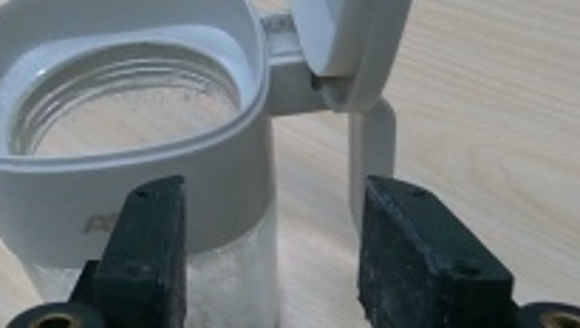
Prompt: please estimate depth for the spot at pixel (550, 309)
Use cm. Answer in JSON.
Response: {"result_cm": 7.6}

Prompt: How distant is the spot at pixel (493, 74) from the spot at pixel (550, 309), in cm? Answer in JSON.
Response: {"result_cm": 24.6}

Prompt: Is the distance from the camera to the spot at pixel (318, 86) smaller than the distance from the camera to the spot at pixel (366, 63)? Answer in JSON.
Response: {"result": false}

Prompt: Which is the more distant of the spot at pixel (326, 41) and the spot at pixel (58, 35)? Answer in JSON.
Response: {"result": "spot at pixel (58, 35)"}

Prompt: Is the spot at pixel (247, 261) less than 7.4 cm away from where the picture was taken? Answer in JSON.
Response: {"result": false}

Prompt: Find out if the spot at pixel (493, 74) is farther than 17 cm from the camera
Answer in JSON.
Response: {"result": true}

Prompt: If you measured straight from the spot at pixel (366, 63) to the spot at pixel (58, 35) with a ruler, what would you get, in cm? Answer in JSON.
Response: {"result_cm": 9.9}

